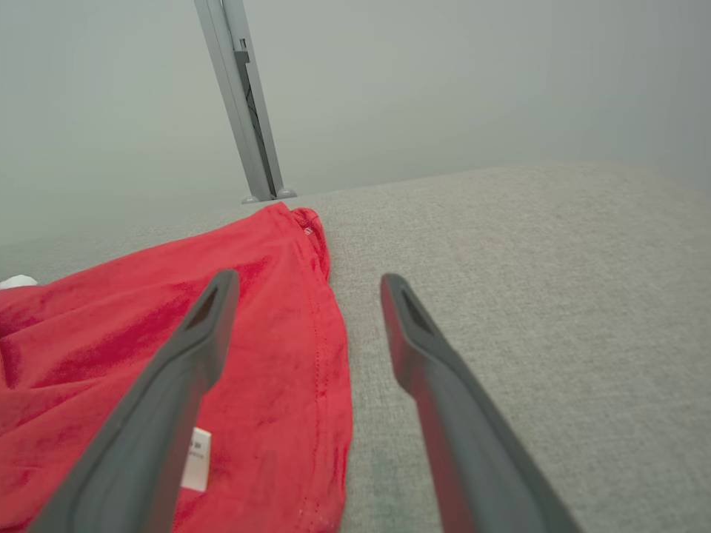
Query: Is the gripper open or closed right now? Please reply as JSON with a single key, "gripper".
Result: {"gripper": "open"}
Query: How far off is the spot at (232,88) from whoever took this picture (millimetres)? No need to be exact.
Result: 557
Query: Find the distance between the hem at (338,386) and the spot at (221,485). In millimetres, please. No need to be exact.
Result: 65
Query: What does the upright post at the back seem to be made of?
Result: It seems to be made of silvery metal, perhaps aluminium.
Query: I'd like the distance from the camera to the spot at (56,409). In millimetres, please. No need to be exact.
Result: 149
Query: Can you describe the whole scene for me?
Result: A piece of red fabric, possibly a garment or towel, lies on a speckled grey surface, with a small white tag on it. Two dark gripper fingers reach in from the bottom of the view. Behind the surface there is a plain pale wall or panel and an upright metal post.
Query: Depth reading at the hem at (338,386) (millimetres)? No need to be exact.
Result: 174
